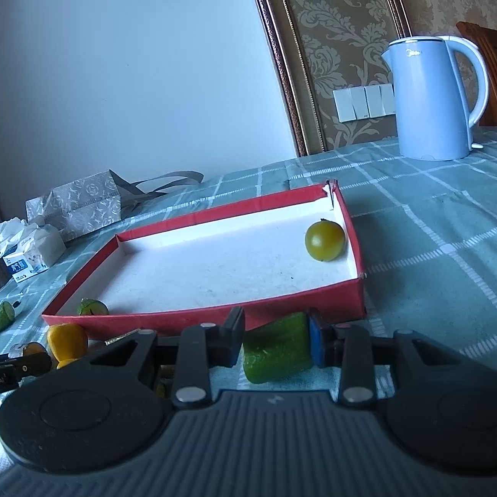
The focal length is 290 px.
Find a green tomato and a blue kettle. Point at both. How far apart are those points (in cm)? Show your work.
Green tomato: at (325, 237), depth ~ 23.7 cm
Blue kettle: at (434, 116), depth ~ 40.8 cm
Difference across the image ~ 32.2 cm
Depth difference = 40.8 - 23.7 = 17.1 cm
Straight-line distance = sqrt(difference across the image**2 + depth difference**2) = sqrt(32.2**2 + 17.1**2) = 36.5 cm
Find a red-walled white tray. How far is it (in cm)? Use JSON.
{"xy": [166, 276], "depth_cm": 29.6}
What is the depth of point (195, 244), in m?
0.35
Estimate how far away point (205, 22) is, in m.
0.59
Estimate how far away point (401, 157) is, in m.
0.49
